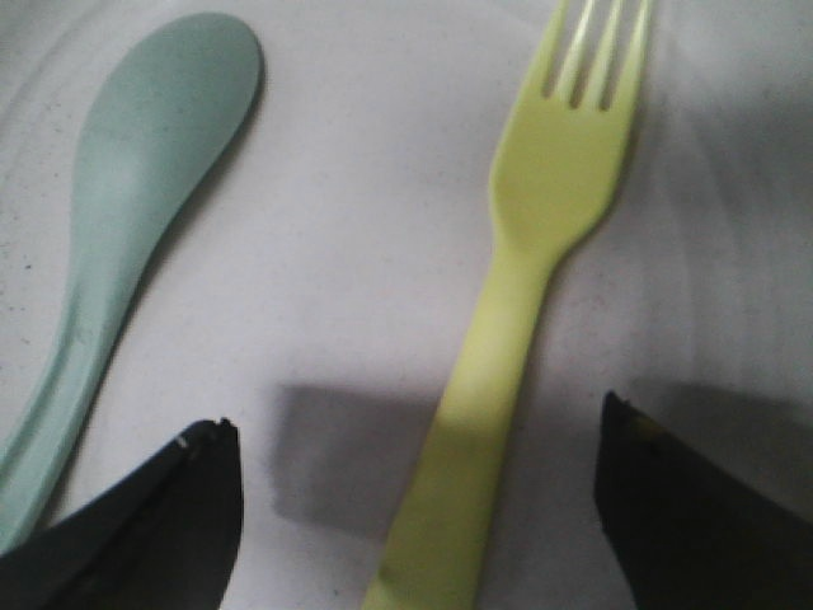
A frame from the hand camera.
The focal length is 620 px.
gripper lateral delta to the fork located at (560, 151):
Right: 3 cm
Fingers up or down in cam image for the fork located at (560, 151):
Up
fingertip advance needed to reach the fork located at (560, 151):
4 cm
